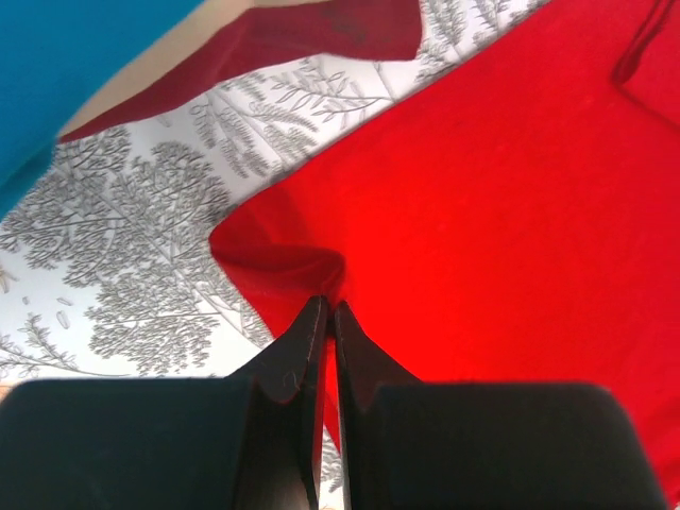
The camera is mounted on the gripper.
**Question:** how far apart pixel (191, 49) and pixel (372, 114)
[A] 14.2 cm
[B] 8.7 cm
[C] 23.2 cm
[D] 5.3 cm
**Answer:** B

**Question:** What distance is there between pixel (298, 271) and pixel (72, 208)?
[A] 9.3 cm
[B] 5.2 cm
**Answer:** A

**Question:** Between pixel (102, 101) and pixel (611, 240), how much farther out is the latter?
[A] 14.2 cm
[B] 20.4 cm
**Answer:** A

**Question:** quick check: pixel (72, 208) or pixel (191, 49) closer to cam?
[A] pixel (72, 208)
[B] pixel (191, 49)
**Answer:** B

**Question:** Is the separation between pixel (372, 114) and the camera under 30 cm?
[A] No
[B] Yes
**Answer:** B

